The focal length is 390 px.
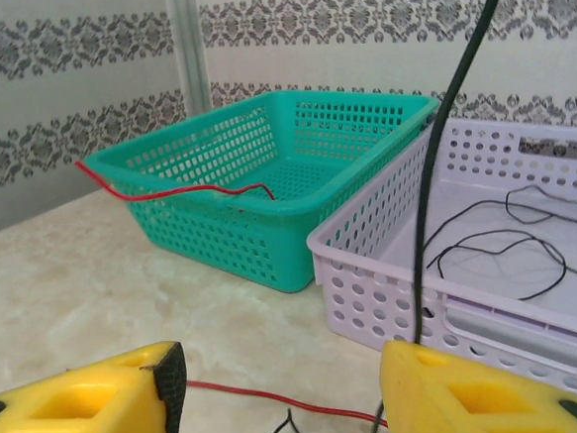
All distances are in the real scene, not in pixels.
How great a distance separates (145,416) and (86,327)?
0.287 metres

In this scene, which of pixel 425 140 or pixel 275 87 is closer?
pixel 425 140

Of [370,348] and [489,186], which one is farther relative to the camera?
[489,186]

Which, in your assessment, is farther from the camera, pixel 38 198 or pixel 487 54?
pixel 38 198

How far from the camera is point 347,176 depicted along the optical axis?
0.939 feet

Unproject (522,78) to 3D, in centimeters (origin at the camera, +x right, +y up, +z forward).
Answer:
(28.0, 16.5, 46.7)

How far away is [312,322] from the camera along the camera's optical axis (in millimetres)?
305

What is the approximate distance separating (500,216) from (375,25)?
0.308 m

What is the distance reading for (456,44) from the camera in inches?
19.31

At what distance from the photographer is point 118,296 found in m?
0.349

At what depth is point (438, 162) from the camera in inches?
19.84

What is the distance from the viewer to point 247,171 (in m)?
0.558

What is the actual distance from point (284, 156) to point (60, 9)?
0.384 metres

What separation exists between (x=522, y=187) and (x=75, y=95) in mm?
634

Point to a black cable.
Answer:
(420, 269)

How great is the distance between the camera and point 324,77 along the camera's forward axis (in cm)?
61.3

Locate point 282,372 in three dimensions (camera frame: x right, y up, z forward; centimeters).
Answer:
(-0.4, -10.6, 26.5)

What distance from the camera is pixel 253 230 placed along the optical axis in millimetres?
292
